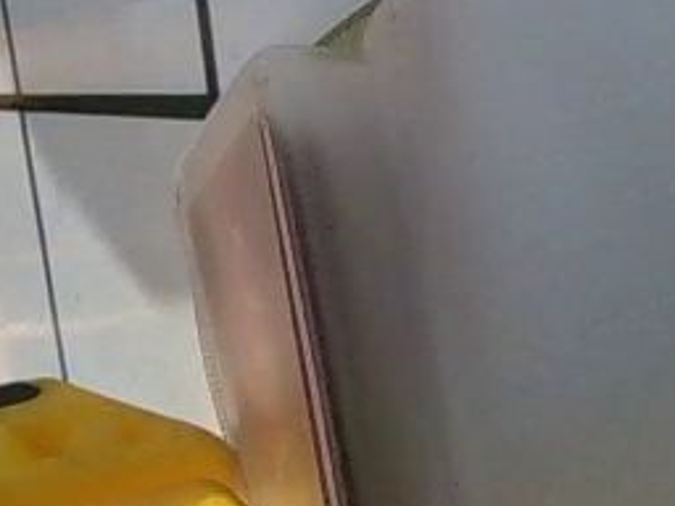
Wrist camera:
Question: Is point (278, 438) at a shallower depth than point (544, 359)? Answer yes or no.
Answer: no

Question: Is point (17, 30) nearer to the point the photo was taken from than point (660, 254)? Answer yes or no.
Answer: no

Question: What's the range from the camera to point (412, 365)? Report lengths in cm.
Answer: ~11.6 cm

